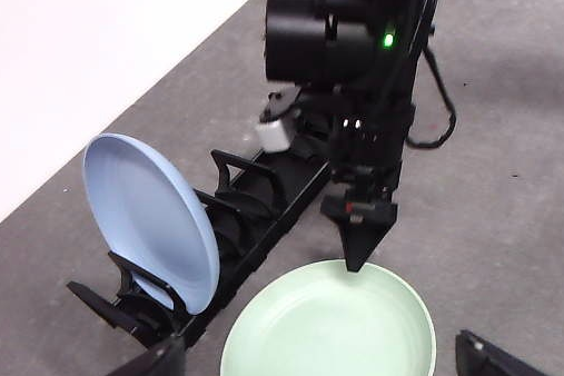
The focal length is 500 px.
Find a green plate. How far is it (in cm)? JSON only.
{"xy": [329, 364], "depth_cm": 47.3}
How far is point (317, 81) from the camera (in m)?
0.369
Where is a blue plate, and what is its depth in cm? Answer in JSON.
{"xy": [147, 218], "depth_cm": 54.6}
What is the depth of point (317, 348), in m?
0.487
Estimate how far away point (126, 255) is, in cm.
56.4
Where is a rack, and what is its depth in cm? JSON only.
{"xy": [258, 197], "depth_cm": 62.4}
